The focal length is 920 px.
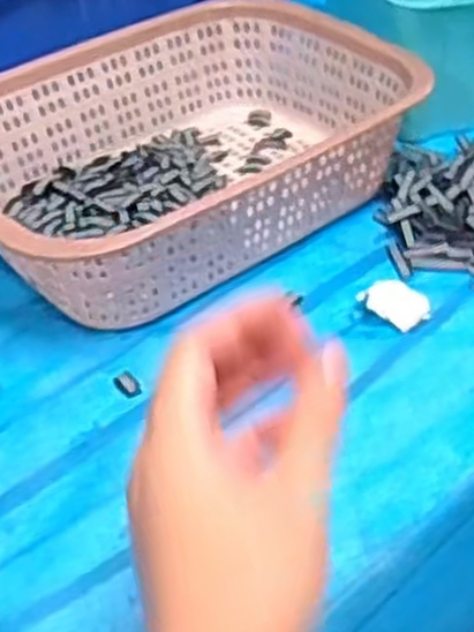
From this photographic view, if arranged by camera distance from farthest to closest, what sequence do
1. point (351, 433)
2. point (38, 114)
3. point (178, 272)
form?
point (38, 114)
point (178, 272)
point (351, 433)

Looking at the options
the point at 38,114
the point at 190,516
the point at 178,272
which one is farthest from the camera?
the point at 38,114

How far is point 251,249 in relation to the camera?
0.70 metres

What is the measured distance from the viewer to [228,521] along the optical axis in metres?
0.32

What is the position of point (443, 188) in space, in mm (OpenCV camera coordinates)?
(170, -105, 744)

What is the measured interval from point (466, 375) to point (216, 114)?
1.305 feet

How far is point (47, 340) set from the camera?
2.206ft

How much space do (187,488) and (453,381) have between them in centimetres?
33.5

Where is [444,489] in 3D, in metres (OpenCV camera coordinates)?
(0.126, 0.104, 0.556)

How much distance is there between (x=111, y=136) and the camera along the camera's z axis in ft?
2.73

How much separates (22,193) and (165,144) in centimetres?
13.5

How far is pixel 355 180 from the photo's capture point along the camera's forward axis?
2.410ft

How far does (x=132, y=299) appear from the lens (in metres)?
0.64

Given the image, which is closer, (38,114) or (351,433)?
(351,433)

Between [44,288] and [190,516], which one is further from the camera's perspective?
[44,288]

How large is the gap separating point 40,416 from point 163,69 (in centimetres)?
37.1

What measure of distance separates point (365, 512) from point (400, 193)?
302mm

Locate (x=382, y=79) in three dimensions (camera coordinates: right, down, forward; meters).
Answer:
(0.124, -0.202, 0.770)

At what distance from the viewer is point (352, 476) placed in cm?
56.7

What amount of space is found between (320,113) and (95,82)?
0.670 ft

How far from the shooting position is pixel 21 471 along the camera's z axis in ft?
1.96

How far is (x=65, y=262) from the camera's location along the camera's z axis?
61.5cm
